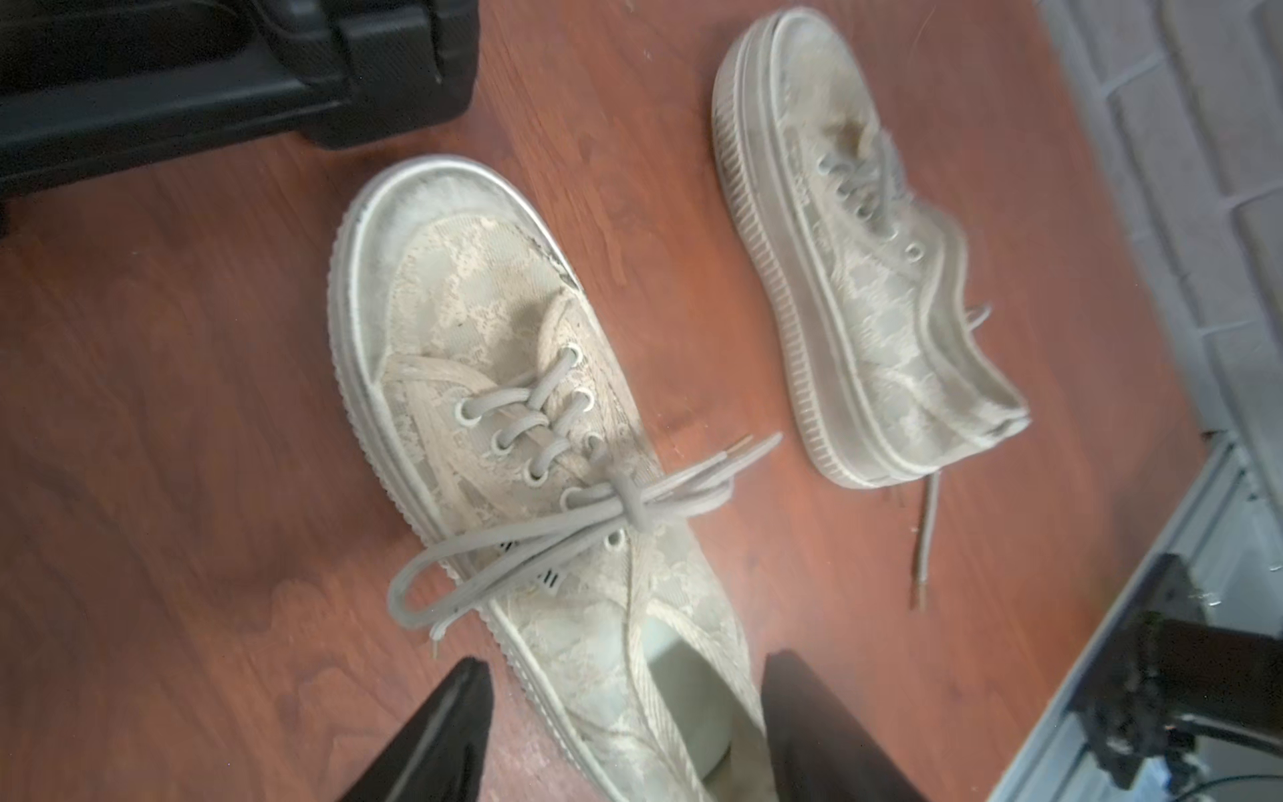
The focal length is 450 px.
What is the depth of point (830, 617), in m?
0.26
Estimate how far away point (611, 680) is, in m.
0.14
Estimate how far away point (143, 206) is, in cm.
16.5
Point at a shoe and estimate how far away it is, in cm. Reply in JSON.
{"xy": [488, 399], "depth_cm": 15.1}
